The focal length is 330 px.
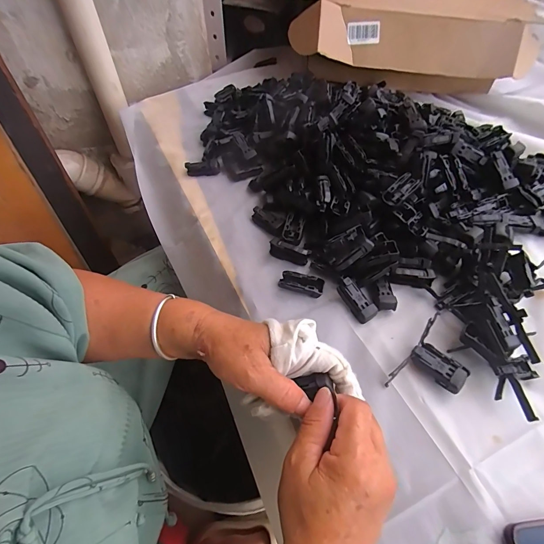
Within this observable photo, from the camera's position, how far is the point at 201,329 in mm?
280

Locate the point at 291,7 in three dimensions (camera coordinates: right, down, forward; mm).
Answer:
(37, -523, 666)

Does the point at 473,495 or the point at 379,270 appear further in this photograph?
the point at 379,270

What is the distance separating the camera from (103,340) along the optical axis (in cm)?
30.5

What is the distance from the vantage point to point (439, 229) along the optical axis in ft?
1.200

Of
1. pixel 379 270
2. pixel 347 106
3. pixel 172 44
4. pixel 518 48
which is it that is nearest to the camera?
pixel 379 270

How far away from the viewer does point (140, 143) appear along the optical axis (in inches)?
20.40

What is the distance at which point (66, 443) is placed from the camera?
0.705ft

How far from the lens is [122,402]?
0.291m

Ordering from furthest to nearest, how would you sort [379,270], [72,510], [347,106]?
[347,106], [379,270], [72,510]

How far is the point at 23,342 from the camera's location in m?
0.243

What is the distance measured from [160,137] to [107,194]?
27.8 cm

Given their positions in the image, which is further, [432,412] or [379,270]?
[379,270]

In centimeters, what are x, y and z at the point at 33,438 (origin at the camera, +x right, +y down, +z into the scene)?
(-14.4, 10.1, 19.8)

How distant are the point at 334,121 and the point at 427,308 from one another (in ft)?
0.897

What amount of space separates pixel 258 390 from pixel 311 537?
0.093 m

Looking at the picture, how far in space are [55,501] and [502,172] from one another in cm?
51.6

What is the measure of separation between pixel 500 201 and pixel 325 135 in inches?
8.86

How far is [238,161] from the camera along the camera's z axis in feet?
1.551

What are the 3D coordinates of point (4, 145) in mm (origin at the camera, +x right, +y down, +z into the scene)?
(-451, -214, 554)

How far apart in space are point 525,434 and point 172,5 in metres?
0.771

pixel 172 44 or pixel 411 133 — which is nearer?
pixel 411 133

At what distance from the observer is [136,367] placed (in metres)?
0.425
